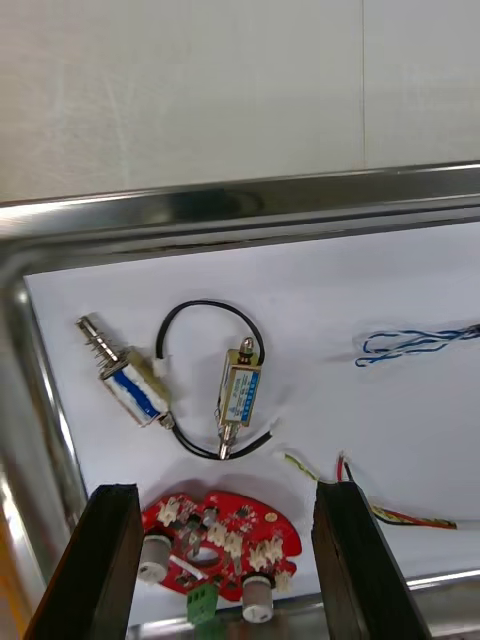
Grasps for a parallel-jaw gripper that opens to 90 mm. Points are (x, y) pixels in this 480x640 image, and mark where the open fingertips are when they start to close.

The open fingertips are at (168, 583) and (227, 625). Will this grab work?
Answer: No

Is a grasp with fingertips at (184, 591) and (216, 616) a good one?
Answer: Yes

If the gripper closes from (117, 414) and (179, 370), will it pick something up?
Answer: Yes

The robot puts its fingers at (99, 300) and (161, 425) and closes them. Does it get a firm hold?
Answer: Yes

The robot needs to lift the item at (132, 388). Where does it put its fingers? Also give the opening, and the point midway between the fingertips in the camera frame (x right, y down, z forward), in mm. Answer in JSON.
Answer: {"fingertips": [[90, 391], [160, 342]], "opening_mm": 39, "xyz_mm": [-46, 25, 171]}

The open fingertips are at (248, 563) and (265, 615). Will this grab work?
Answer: Yes

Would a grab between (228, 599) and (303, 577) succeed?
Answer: Yes

